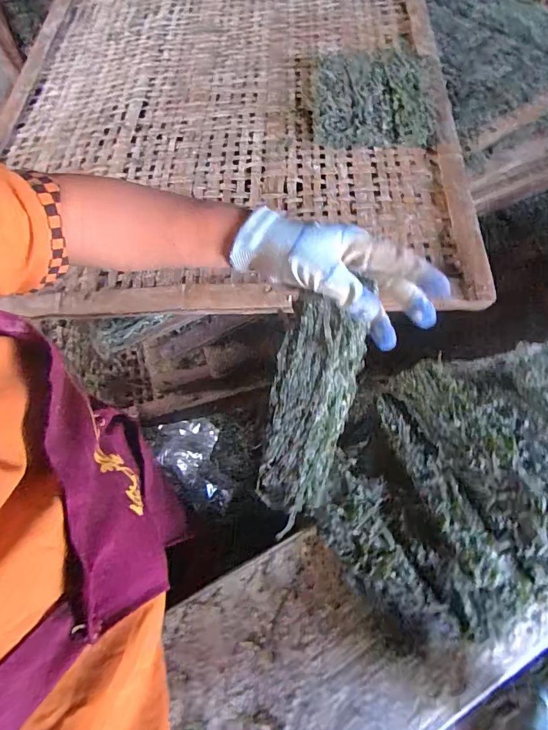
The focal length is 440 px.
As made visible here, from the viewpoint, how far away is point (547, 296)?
93.6cm

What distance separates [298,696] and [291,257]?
0.440 metres

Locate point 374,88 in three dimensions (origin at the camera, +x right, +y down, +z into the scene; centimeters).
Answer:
(15.6, -43.5, 63.1)

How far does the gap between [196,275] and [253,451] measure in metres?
0.992

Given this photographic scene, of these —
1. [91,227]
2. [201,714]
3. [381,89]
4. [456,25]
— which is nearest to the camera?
[91,227]

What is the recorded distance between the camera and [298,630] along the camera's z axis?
1.667 ft

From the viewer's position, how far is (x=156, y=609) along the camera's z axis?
1.049 feet

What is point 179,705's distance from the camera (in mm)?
478

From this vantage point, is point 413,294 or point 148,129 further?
point 148,129

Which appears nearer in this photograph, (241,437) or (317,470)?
(317,470)

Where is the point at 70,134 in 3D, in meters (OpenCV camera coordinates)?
(-0.354, -0.405, 0.709)

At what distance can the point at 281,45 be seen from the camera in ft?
2.419

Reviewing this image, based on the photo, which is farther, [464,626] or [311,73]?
[311,73]

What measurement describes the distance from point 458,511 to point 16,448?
408 mm

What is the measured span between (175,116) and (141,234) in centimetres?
44.1

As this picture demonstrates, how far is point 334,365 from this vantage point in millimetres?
374

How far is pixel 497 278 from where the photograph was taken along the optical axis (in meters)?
0.976

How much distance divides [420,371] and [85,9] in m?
1.076

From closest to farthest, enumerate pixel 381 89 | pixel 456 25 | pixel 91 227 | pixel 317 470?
1. pixel 91 227
2. pixel 317 470
3. pixel 381 89
4. pixel 456 25

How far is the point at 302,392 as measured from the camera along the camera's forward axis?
0.392 meters

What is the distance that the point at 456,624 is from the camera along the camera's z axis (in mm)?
483

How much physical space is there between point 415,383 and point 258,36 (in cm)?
71.3

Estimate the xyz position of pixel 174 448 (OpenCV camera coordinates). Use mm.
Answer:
(-318, 250, 1427)
